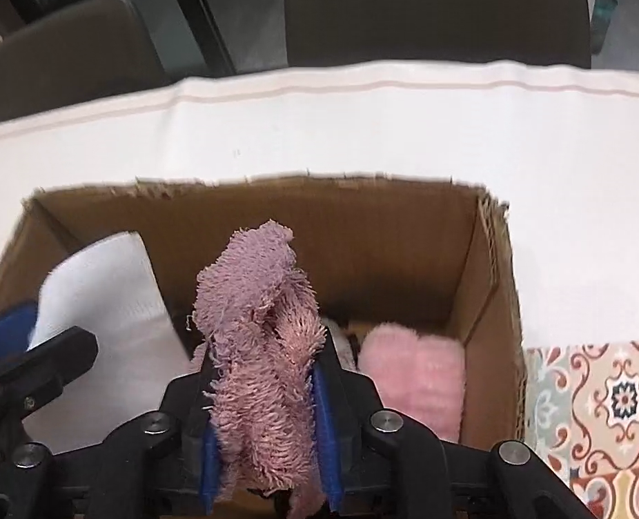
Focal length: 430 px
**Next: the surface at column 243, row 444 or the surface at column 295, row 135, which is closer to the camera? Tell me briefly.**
The surface at column 243, row 444, by the look of it.

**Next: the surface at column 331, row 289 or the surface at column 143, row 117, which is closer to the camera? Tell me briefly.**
The surface at column 331, row 289, by the look of it.

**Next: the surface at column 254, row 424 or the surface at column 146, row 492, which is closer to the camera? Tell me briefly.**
The surface at column 146, row 492, by the look of it.

